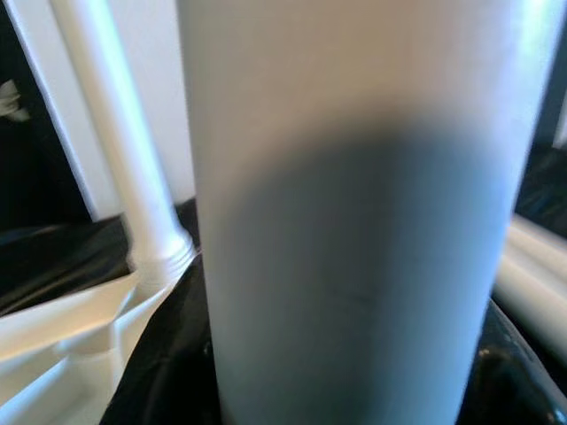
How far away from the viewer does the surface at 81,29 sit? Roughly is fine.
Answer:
192 millimeters
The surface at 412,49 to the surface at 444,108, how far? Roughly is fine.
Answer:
9 millimeters
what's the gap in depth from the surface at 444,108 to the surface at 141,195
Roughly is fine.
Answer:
194 millimeters
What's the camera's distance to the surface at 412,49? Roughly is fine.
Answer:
44 millimeters
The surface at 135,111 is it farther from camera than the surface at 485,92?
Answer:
Yes
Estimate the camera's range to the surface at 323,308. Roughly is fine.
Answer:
56 millimeters
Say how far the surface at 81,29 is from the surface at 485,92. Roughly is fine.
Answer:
215 millimeters
